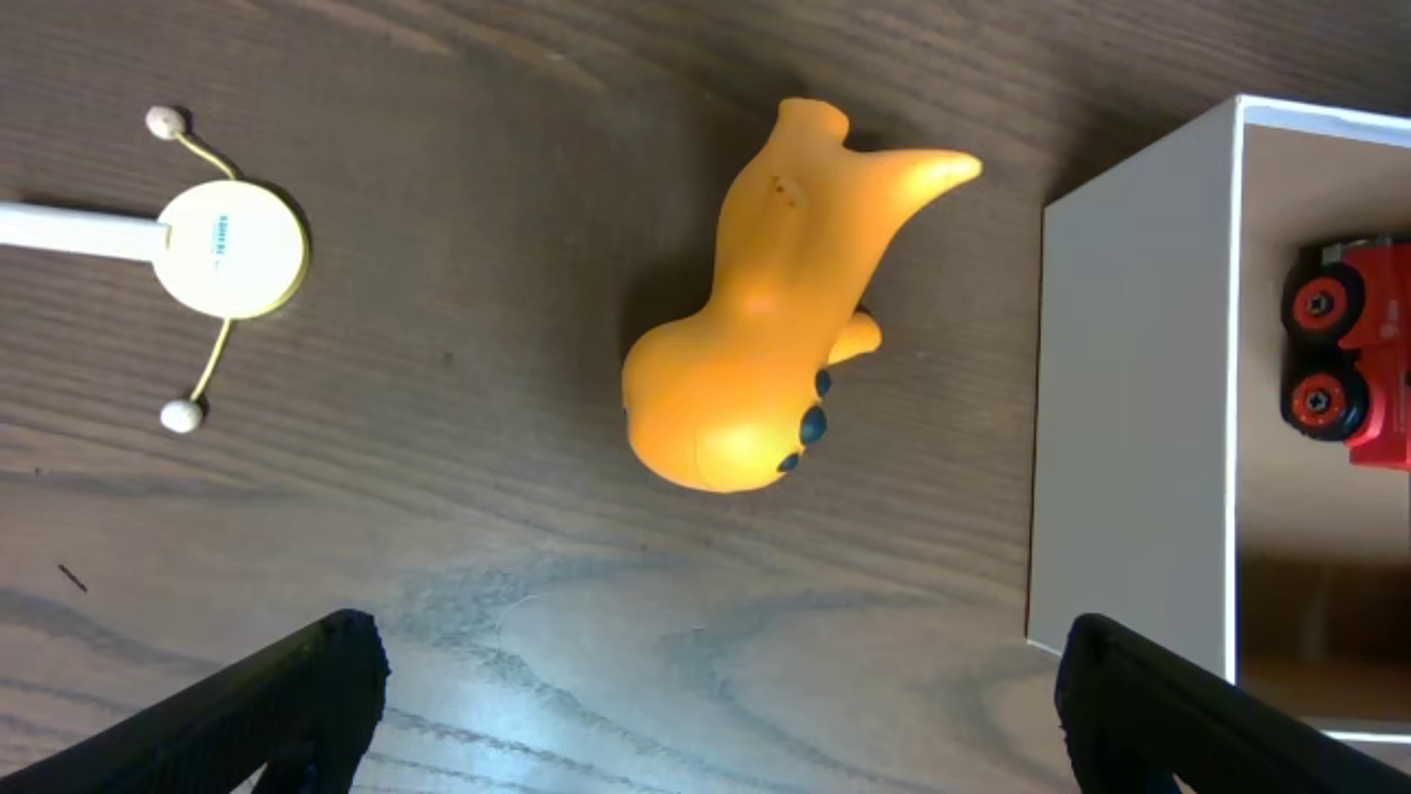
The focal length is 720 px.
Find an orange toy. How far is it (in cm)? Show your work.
Location: (728, 382)
Edge pixels: (672, 482), (873, 153)
Size in pixels = √((873 − 672)² + (482 − 153)²) = 386 px
True size ≈ 13.0 cm
Depth = focal length × true size / size in pixels = 720 × 13.0 / 386 = 24.2 cm
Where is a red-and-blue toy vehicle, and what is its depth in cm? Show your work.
Location: (1345, 290)
Edge pixels: (1345, 243), (1345, 444)
Size in pixels = 444 − 243 = 201 px
True size ≈ 8.5 cm
Depth = focal length × true size / size in pixels = 720 × 8.5 / 201 = 30.4 cm
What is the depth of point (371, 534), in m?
0.27
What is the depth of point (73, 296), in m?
0.26
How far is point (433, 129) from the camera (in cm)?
28.1
